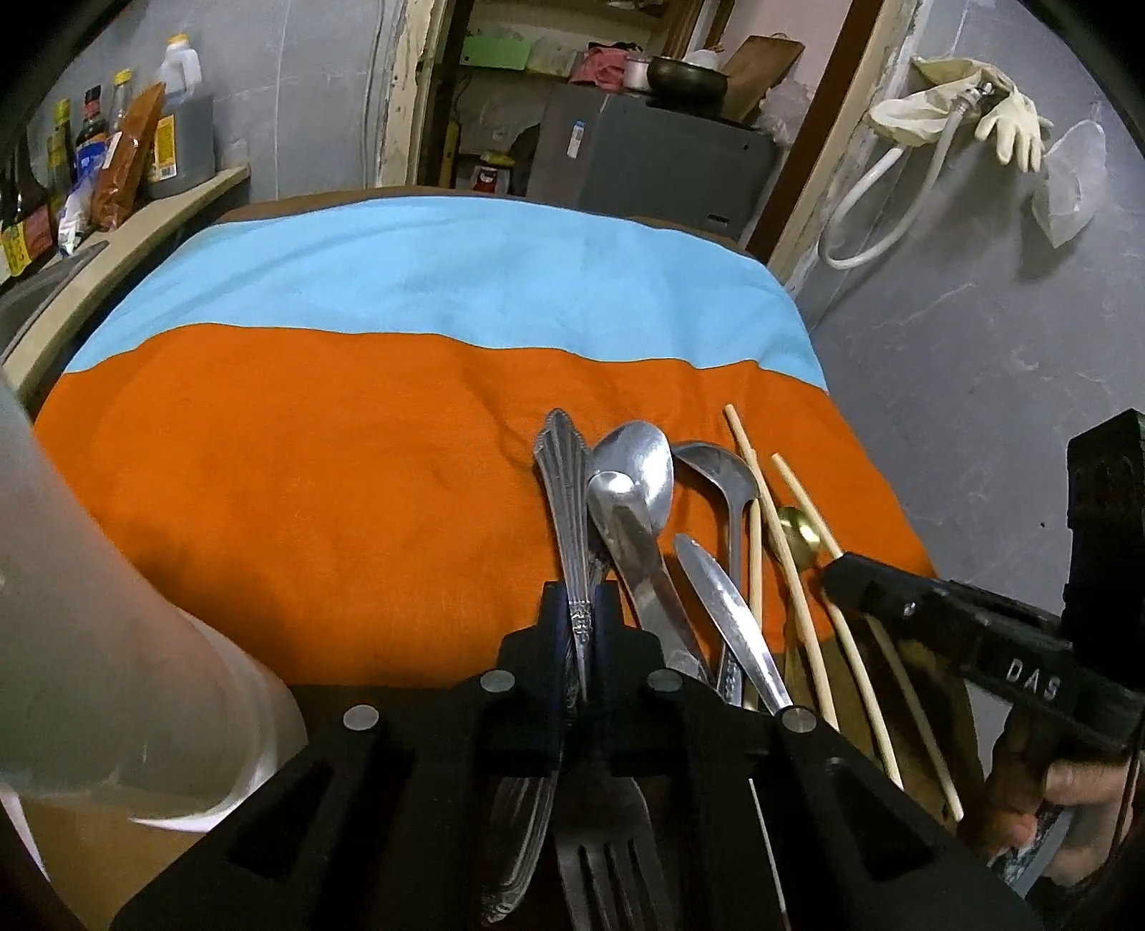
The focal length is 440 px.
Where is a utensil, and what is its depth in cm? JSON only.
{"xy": [617, 508], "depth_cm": 14.9}
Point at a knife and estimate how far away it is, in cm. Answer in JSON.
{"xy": [705, 573], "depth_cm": 13.2}
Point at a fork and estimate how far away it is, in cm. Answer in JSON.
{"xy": [602, 828], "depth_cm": 8.3}
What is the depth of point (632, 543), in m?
0.144
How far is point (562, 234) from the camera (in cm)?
25.6
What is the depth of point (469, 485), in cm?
14.9
